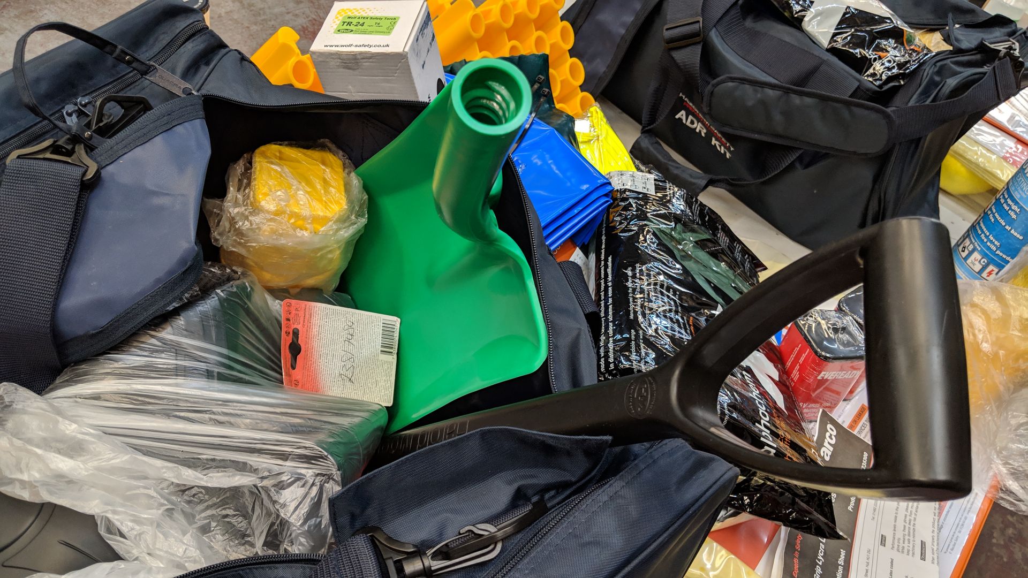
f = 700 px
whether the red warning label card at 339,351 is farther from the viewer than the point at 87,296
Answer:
yes
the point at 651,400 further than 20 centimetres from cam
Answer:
yes
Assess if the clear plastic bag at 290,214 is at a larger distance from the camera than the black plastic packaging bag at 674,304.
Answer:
no
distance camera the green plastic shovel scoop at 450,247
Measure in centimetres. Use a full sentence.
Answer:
Measured from the camera, the green plastic shovel scoop at 450,247 is 61.6 centimetres away.
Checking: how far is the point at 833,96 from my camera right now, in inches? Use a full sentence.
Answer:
The point at 833,96 appears at a camera distance of 32.2 inches.
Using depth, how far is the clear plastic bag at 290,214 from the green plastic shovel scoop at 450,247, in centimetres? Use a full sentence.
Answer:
As the crow flies, the clear plastic bag at 290,214 to the green plastic shovel scoop at 450,247 is 13.6 centimetres.
